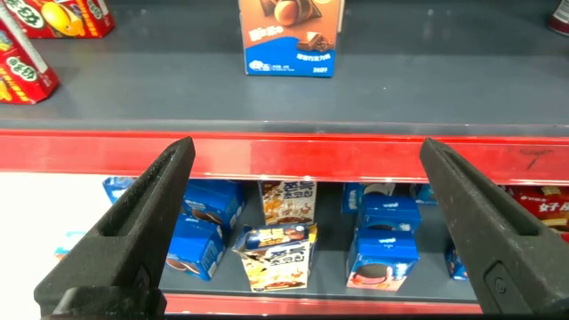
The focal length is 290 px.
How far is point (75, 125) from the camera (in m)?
0.23
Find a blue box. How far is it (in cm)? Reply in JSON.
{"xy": [292, 36], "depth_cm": 25.0}
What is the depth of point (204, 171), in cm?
24.1
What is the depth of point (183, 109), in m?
0.24
